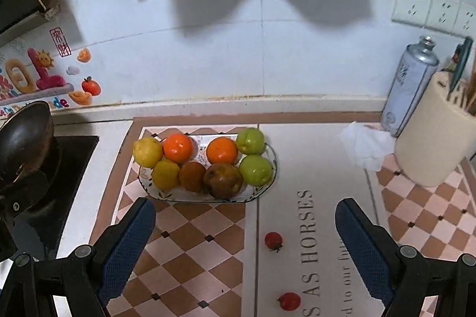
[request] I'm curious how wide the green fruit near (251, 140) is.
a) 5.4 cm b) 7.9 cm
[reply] a)
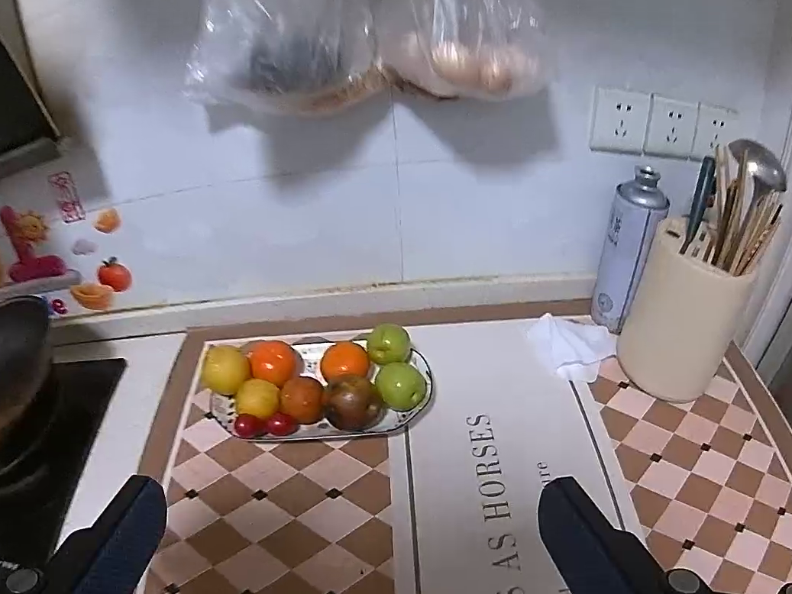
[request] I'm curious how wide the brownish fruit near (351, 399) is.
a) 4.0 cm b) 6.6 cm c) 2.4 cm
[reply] b)
